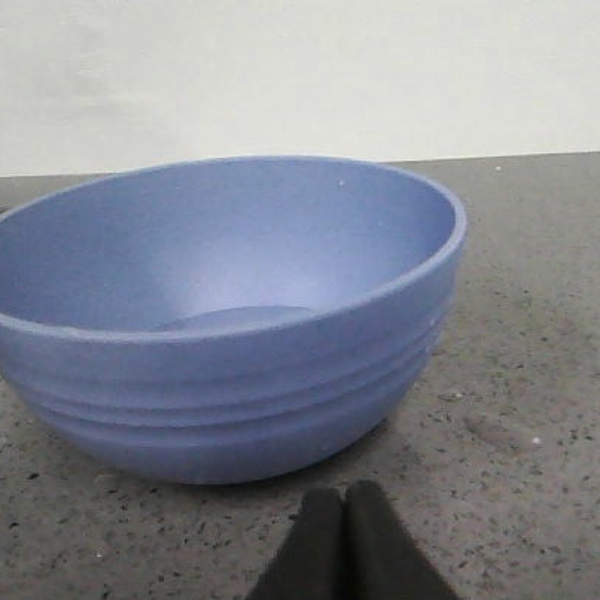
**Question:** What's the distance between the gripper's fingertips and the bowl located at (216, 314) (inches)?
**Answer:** approximately 7.4 in

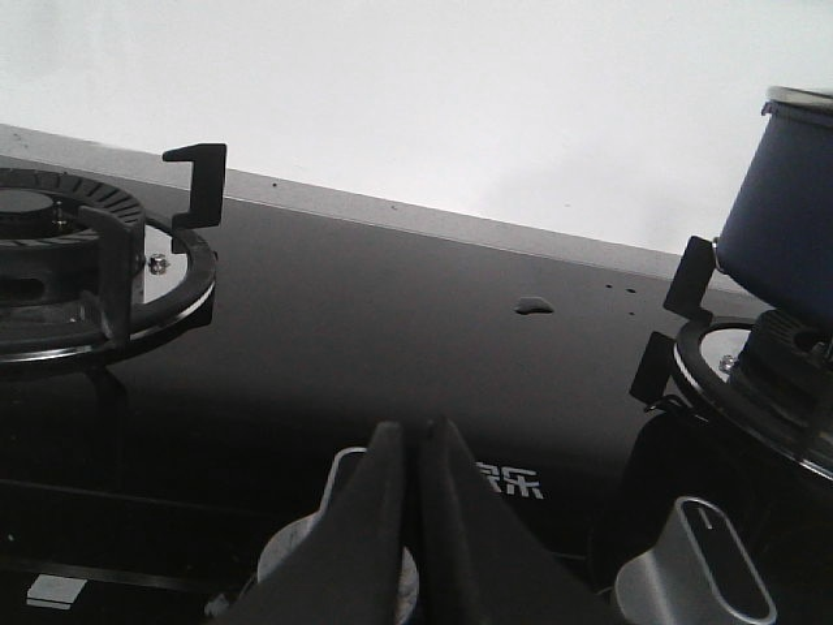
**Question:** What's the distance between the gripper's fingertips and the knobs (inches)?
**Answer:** approximately 3.6 in

